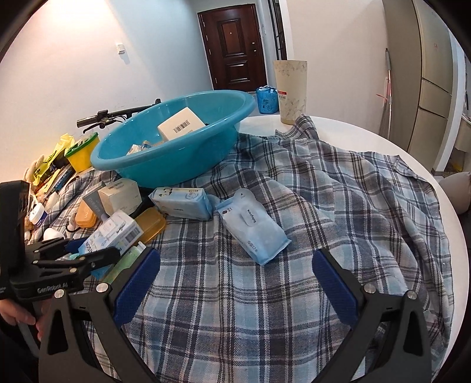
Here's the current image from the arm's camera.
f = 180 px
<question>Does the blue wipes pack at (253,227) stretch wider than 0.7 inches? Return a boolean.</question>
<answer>true</answer>
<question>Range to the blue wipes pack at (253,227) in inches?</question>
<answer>7.0</answer>
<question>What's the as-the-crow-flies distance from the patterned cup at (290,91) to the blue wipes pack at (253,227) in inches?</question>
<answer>13.5</answer>
